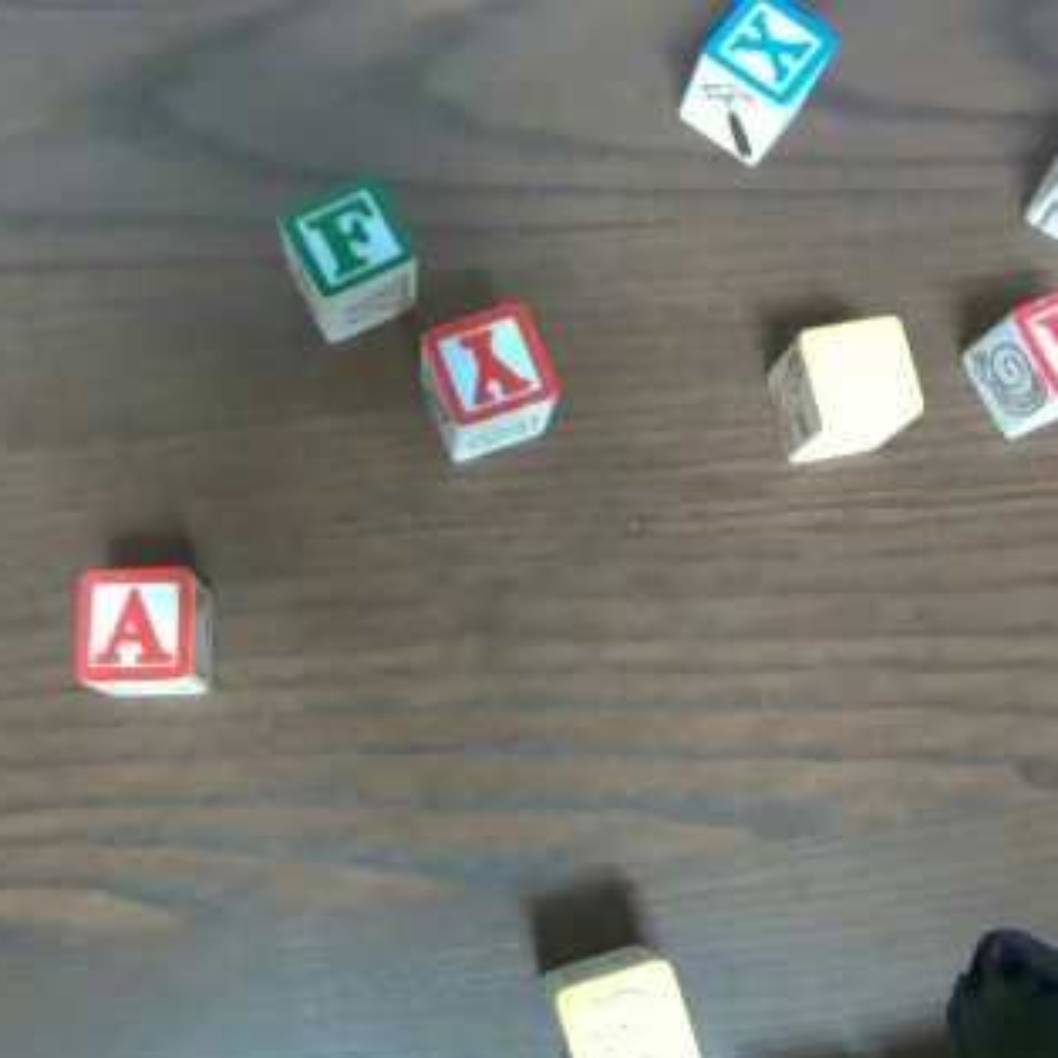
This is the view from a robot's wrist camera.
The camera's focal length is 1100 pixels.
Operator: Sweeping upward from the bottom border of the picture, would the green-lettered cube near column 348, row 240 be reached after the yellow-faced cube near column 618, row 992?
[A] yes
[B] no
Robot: A
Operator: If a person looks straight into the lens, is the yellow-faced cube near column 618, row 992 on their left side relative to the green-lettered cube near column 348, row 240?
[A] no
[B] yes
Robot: B
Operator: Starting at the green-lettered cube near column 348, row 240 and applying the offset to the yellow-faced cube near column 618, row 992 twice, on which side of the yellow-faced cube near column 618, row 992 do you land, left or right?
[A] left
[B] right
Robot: B
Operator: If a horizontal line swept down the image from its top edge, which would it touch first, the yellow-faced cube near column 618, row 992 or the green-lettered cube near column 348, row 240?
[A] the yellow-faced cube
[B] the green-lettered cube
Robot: B
